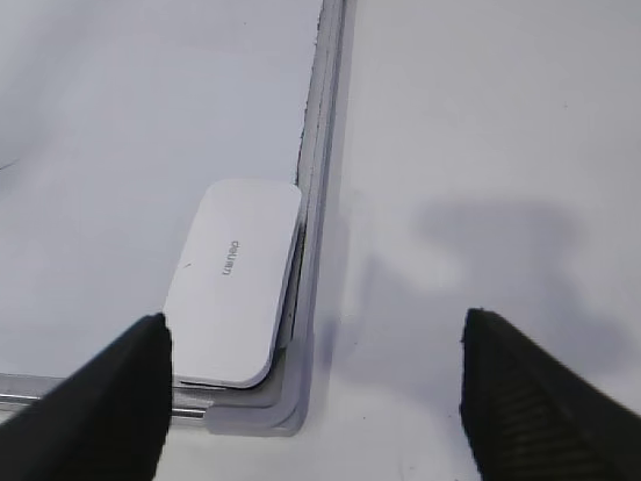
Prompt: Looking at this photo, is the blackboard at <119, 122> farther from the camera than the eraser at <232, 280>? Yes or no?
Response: Yes.

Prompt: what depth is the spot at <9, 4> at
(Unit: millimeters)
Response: About 531 mm.

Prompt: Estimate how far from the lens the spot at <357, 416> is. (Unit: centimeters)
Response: About 30.8 cm from the camera.

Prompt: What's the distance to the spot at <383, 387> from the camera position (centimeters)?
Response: Approximately 31.6 cm.

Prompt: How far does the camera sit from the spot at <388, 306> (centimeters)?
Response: I'd estimate 34.5 cm.

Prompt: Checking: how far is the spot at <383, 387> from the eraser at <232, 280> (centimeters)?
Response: Straight line: 10.2 cm.

